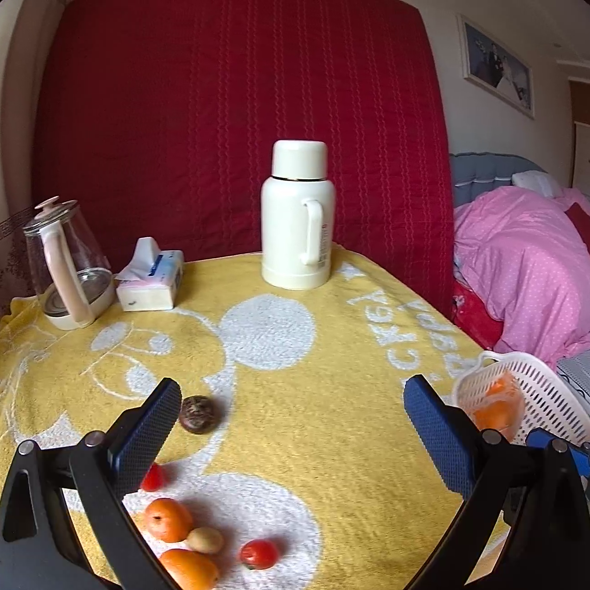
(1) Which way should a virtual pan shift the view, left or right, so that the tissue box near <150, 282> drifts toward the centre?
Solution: left
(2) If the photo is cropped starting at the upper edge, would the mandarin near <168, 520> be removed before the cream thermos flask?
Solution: no
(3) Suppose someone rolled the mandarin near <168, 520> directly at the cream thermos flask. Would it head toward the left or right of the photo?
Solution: right
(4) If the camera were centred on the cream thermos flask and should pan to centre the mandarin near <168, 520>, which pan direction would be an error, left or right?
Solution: right
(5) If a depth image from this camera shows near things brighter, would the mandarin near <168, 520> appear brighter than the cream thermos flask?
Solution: yes
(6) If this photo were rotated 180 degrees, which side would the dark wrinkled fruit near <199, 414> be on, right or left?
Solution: right
